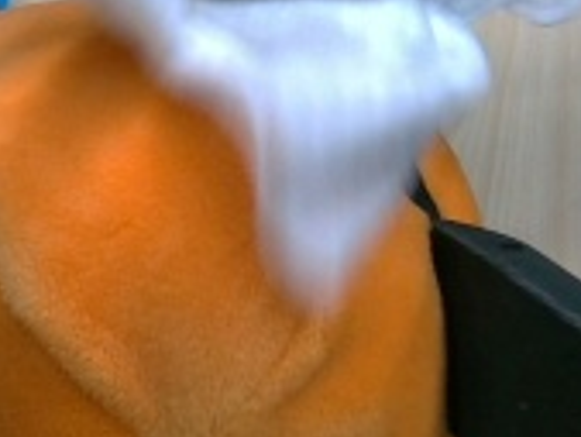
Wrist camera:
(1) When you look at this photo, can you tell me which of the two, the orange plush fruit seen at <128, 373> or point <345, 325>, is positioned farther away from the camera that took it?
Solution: Point <345, 325>
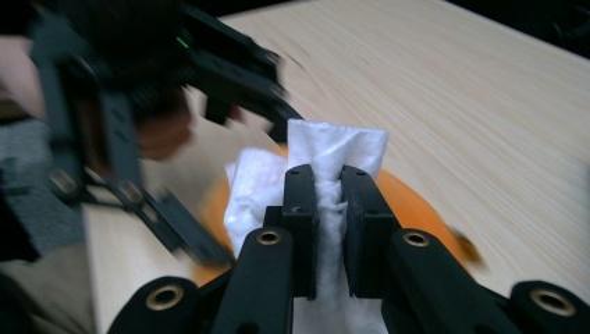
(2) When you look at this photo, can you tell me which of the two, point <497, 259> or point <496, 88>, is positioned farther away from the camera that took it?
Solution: Point <496, 88>
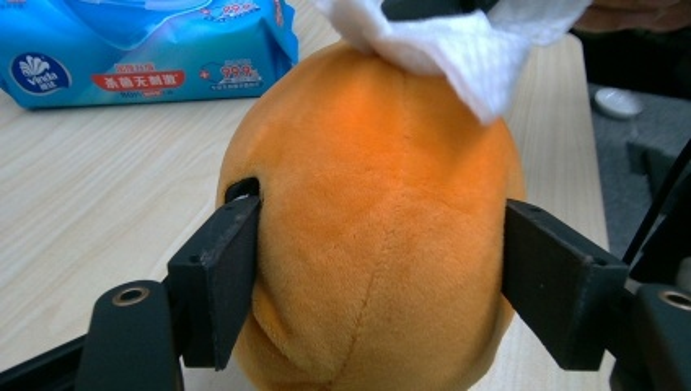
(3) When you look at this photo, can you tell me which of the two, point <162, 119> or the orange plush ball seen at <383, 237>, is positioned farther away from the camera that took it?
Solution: Point <162, 119>
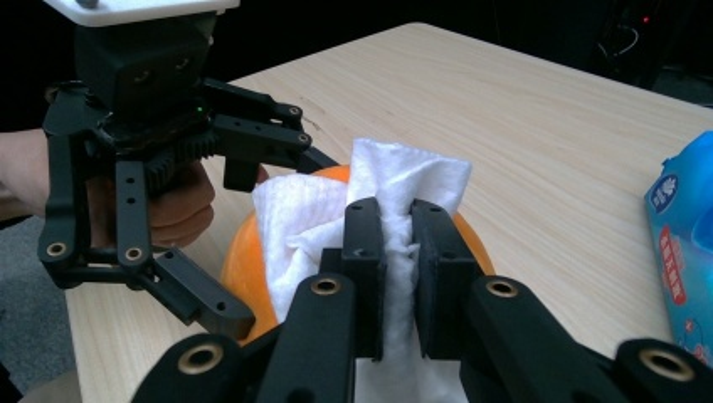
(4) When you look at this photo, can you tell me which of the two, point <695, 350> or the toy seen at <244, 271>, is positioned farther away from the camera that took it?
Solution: Point <695, 350>
